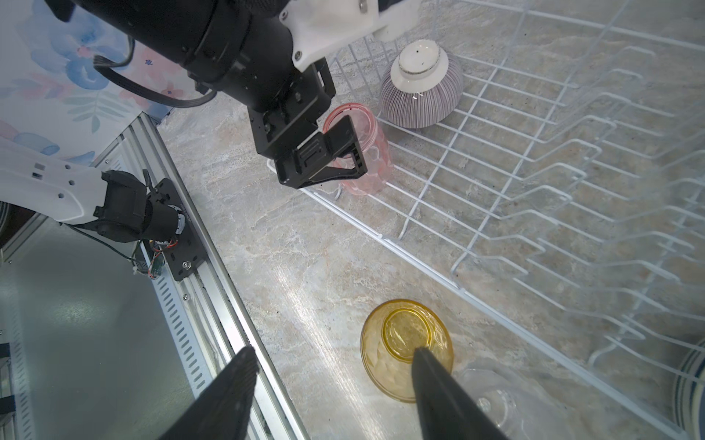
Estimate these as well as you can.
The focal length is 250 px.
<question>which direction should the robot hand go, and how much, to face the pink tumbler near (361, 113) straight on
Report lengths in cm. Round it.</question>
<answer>3 to the right and 6 up</answer>
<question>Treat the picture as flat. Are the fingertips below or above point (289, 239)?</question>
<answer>below</answer>
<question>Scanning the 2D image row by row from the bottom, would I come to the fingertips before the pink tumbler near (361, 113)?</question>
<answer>yes</answer>
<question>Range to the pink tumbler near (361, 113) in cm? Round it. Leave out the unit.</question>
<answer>27</answer>
